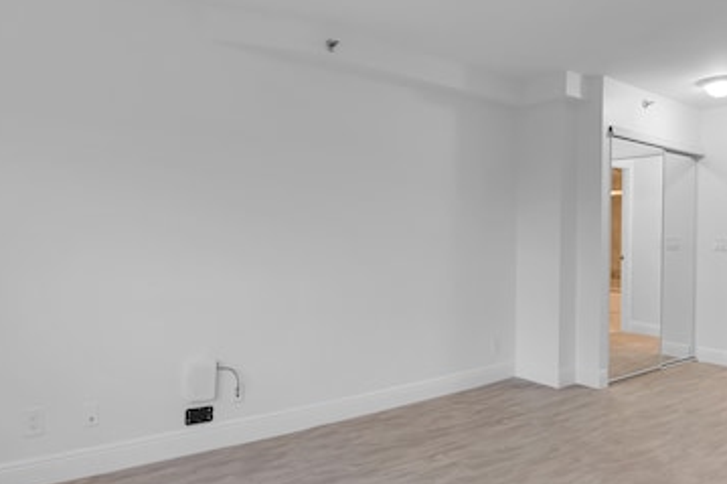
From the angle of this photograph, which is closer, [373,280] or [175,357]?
[175,357]

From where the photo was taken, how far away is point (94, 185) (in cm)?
311

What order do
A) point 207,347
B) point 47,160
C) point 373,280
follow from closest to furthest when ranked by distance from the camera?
1. point 47,160
2. point 207,347
3. point 373,280

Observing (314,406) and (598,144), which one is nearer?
(314,406)

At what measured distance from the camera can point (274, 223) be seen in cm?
379

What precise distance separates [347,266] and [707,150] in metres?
4.04

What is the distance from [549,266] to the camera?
495 cm

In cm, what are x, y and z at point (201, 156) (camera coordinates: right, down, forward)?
(-93, -49, 347)

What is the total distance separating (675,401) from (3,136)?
15.5 ft

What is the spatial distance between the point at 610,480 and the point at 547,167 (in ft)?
8.82

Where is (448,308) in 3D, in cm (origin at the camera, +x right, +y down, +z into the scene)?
(68, 54, 476)

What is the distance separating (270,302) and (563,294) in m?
2.51

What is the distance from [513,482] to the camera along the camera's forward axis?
3.06 metres

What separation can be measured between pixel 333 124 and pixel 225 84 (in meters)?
0.81

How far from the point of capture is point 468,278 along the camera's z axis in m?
4.89

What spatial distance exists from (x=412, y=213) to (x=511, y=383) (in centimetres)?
173

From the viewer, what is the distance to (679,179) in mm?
5864

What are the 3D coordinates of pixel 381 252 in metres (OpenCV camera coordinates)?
(0.14, 0.07, 4.35)

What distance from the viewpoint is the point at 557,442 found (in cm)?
364

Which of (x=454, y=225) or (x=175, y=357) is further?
(x=454, y=225)

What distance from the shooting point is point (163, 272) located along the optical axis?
3348mm

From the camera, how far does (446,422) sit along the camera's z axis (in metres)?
4.05

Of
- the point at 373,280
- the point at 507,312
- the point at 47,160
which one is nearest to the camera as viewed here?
the point at 47,160
